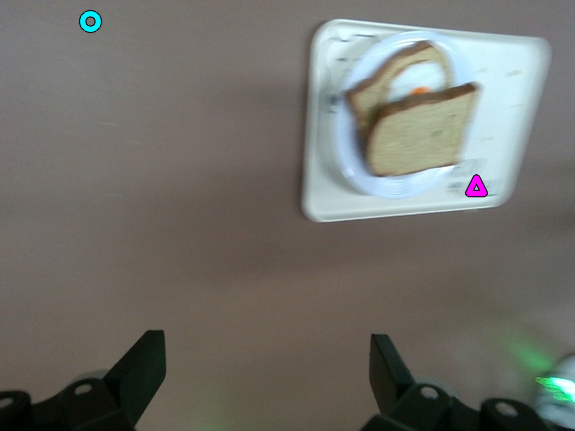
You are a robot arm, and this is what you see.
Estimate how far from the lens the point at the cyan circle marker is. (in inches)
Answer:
roughly 14.1 inches
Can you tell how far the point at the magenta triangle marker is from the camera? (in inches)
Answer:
roughly 23.4 inches
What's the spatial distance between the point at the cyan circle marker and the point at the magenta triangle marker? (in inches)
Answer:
roughly 23.4 inches
